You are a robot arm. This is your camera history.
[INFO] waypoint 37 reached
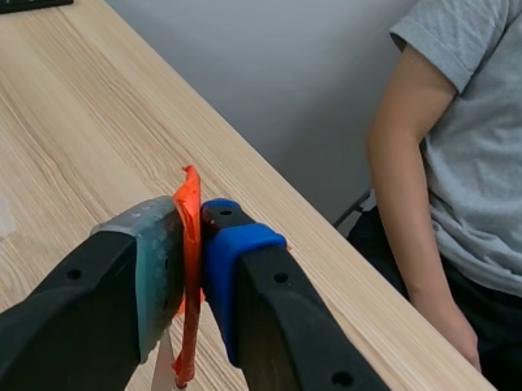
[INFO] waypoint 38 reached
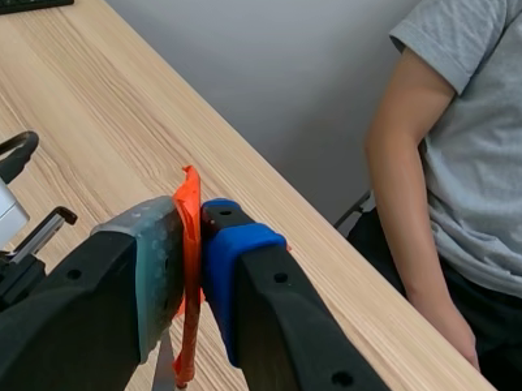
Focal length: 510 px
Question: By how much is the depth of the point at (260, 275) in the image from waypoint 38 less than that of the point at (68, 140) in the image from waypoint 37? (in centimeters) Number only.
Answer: 47.3

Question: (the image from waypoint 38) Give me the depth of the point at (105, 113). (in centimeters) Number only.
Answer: 60.8

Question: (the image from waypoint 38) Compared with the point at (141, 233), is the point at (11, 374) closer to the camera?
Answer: Yes.

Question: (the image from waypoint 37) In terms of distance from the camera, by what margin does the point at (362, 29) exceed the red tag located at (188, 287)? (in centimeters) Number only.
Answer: 78.3

